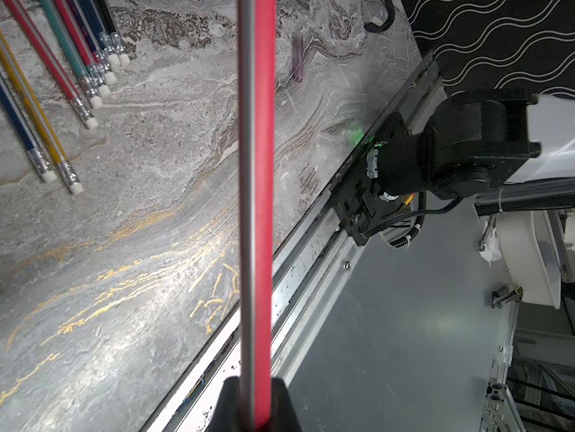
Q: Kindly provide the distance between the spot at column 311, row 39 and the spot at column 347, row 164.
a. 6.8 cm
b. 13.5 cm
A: b
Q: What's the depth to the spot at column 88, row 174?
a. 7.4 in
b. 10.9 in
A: a
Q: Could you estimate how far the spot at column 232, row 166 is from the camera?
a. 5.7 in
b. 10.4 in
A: b
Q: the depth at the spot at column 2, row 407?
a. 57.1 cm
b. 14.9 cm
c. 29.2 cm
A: b
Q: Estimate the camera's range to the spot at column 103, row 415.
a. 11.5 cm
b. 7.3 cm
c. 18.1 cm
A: c
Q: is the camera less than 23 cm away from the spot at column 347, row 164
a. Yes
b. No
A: b
